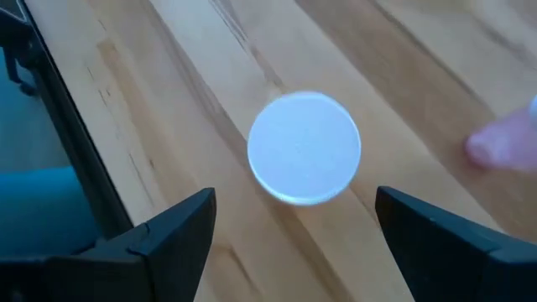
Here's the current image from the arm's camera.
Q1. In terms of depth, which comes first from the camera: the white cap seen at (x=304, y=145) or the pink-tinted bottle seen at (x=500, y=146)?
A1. It looks like the white cap is nearer.

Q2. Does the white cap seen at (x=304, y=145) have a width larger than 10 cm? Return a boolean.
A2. False

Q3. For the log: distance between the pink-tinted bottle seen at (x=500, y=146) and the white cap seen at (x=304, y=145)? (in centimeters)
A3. It comes to 11.7 cm.

